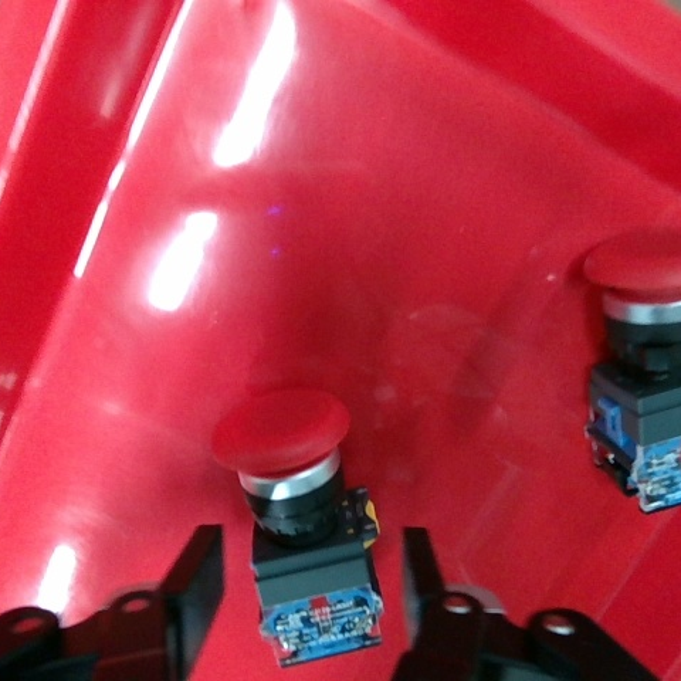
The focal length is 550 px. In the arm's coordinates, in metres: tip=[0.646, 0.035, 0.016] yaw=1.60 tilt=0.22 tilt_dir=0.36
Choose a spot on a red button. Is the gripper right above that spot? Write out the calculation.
Red button: at (277, 433)
Where the gripper would land: (311, 554)
Error right in the image ~ -0.009 m
Error up in the image ~ 0.039 m
Image right, in the arm's axes = (cos(yaw), sin(yaw)) = (cos(1.60), sin(1.60)) = (-0.029, 1.000)
Image up, in the arm's axes = (-sin(yaw), cos(yaw)) = (-1.000, -0.029)
Move = error right * image right + error up * image up = -0.009 * (-0.029, 1.000) + 0.039 * (-1.000, -0.029) = (-0.039, -0.010) m
New position = tip + move = (0.646, 0.035) + (-0.039, -0.010) = (0.607, 0.025) m
Distance to move = sqrt((-0.039)**2 + (-0.010)**2) = 0.040 m
Lined up (within 0.02 m)? 0.040 >= 0.02, so no
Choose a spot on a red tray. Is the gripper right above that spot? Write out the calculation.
Red tray: at (205, 205)
Where the gripper would land: (311, 554)
Error right in the image ~ -0.026 m
Error up in the image ~ 0.101 m
Image right, in the arm's axes = (cos(yaw), sin(yaw)) = (cos(1.60), sin(1.60)) = (-0.029, 1.000)
Image up, in the arm's axes = (-sin(yaw), cos(yaw)) = (-1.000, -0.029)
Move = error right * image right + error up * image up = -0.026 * (-0.029, 1.000) + 0.101 * (-1.000, -0.029) = (-0.100, -0.029) m
New position = tip + move = (0.646, 0.035) + (-0.100, -0.029) = (0.546, 0.006) m
Distance to move = sqrt((-0.100)**2 + (-0.029)**2) = 0.104 m
Lined up (within 0.02 m)? 0.104 >= 0.02, so no
